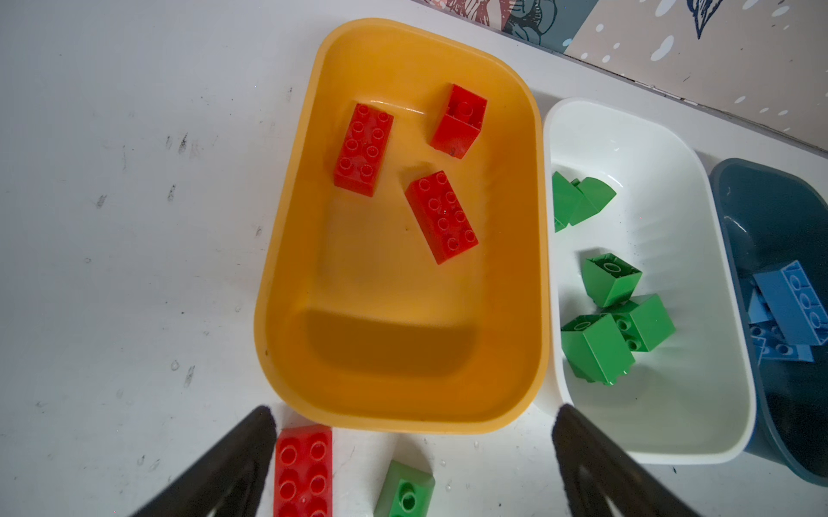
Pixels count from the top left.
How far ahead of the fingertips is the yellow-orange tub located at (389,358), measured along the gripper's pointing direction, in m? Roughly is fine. 0.09 m along the approach axis.
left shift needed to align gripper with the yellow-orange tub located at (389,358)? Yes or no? Yes
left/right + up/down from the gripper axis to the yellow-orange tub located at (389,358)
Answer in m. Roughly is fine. Shift 0.01 m to the left and 0.07 m down.
